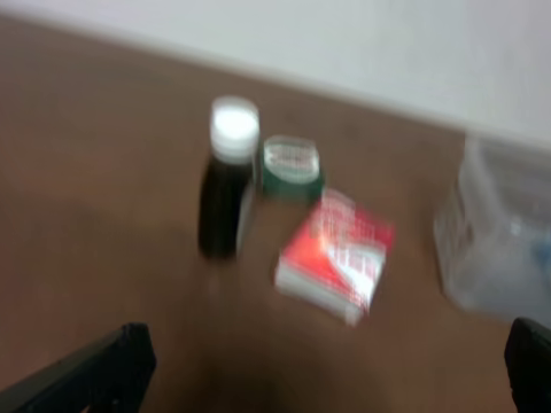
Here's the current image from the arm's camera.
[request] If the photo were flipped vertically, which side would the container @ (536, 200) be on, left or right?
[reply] right
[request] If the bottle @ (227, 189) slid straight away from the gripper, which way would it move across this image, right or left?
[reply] left
